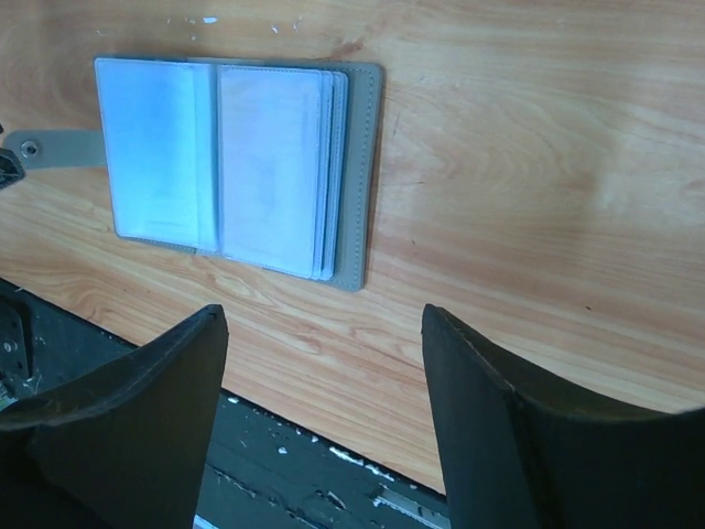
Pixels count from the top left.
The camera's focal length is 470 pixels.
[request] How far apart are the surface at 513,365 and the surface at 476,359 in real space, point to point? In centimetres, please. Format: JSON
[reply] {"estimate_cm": 0.7}
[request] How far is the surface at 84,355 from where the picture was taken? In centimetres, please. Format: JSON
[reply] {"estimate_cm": 35.1}
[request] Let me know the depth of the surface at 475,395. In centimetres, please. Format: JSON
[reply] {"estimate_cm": 9.6}
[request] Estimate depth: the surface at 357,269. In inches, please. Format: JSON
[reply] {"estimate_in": 8.9}
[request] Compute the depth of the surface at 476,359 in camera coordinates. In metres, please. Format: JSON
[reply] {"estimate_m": 0.098}
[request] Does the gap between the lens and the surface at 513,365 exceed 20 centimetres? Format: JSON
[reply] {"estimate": false}
